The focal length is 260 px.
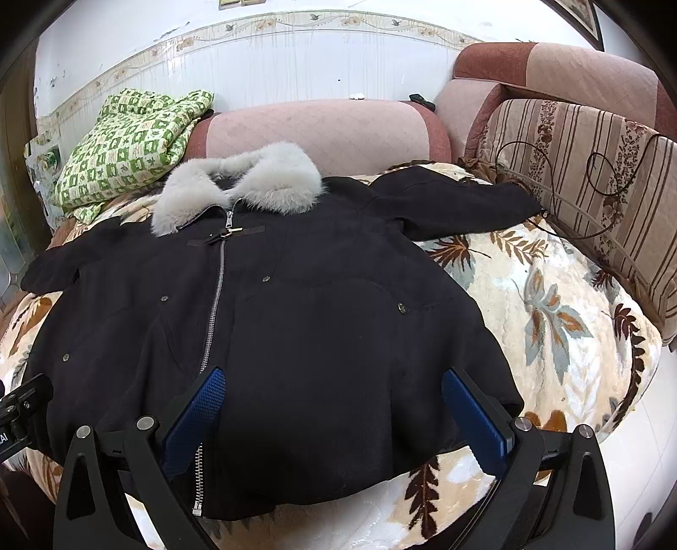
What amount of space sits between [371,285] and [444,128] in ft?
2.51

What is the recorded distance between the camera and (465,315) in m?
0.19

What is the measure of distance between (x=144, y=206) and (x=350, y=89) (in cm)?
77.5

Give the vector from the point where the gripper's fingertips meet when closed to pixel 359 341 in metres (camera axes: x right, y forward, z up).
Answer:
(0.015, 0.034, 0.005)

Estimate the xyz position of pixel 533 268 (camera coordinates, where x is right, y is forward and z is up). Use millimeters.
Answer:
(291, 297, 35)

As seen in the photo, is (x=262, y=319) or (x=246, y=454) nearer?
(x=246, y=454)

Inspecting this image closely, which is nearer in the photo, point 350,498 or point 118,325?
point 350,498

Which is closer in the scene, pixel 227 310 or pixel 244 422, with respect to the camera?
pixel 244 422

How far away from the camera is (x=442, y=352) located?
6.62 inches

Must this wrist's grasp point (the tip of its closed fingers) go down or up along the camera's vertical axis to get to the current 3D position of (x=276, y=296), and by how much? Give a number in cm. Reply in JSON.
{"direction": "up", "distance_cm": 3.2}

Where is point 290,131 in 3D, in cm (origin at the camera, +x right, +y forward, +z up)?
(-11.5, 57.5, 41.4)

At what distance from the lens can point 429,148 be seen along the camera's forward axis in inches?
25.19

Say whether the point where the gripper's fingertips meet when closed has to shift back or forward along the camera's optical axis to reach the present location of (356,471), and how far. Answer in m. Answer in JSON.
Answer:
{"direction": "back", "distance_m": 0.024}

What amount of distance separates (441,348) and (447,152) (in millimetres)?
731

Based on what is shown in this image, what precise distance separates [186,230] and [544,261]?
59.0 cm

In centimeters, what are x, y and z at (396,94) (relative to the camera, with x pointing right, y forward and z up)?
(23.4, 74.9, 74.1)

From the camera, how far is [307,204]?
411mm

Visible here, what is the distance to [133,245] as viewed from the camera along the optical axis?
340 millimetres

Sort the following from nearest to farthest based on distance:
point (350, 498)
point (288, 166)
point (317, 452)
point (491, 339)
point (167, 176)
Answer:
point (317, 452), point (350, 498), point (491, 339), point (288, 166), point (167, 176)

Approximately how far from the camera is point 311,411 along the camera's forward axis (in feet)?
0.43

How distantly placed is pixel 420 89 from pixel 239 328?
1.06 meters

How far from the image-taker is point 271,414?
0.13 m

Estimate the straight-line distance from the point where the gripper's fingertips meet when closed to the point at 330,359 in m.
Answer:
0.03

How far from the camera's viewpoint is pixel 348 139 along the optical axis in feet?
1.97

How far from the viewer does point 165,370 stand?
0.17m

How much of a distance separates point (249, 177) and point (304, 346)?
1.240 feet

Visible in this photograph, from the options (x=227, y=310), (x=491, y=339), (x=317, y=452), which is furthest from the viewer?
(x=227, y=310)
